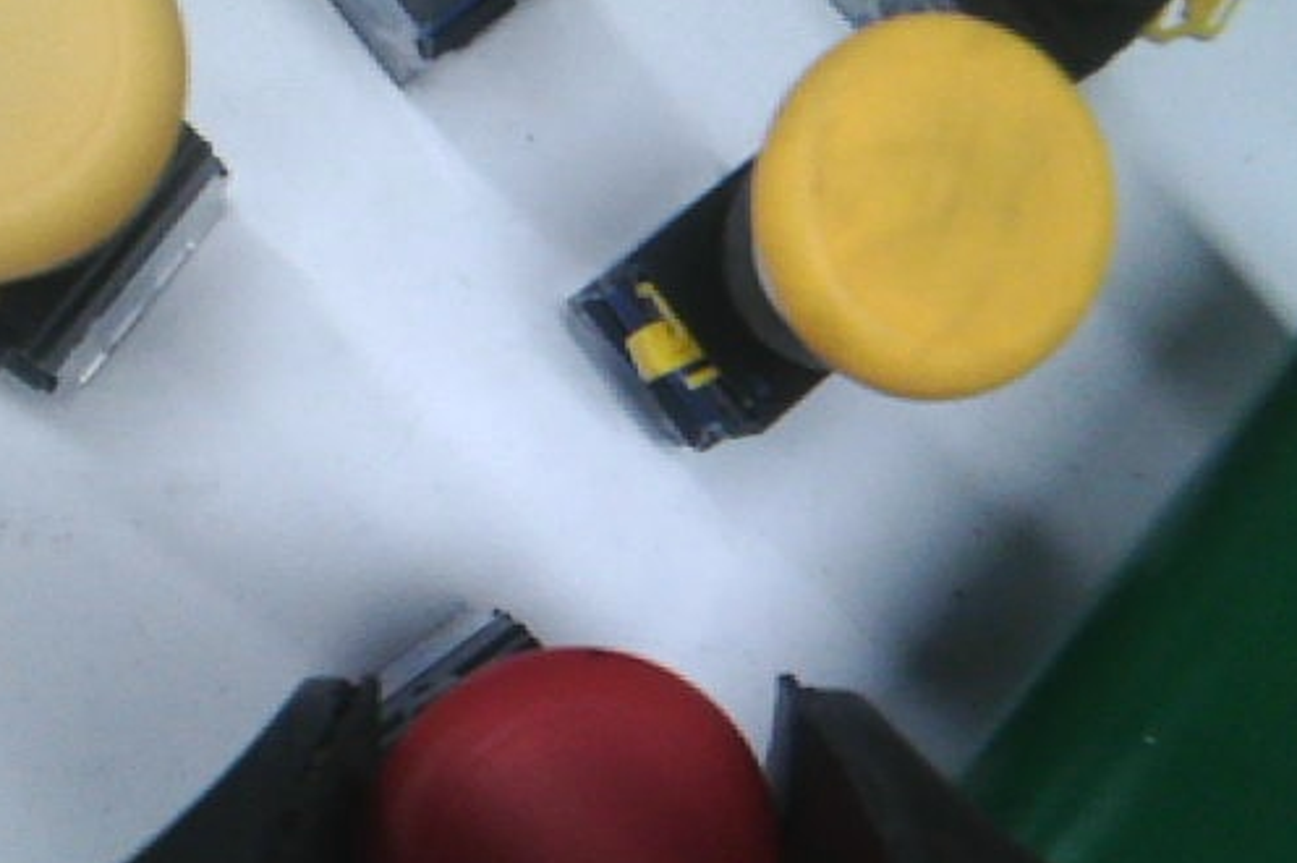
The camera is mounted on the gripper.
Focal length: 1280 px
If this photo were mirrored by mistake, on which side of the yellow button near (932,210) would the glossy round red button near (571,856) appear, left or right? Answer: right
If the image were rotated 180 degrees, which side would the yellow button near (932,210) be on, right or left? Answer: left
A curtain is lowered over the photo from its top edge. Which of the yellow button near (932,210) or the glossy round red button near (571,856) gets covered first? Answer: the yellow button
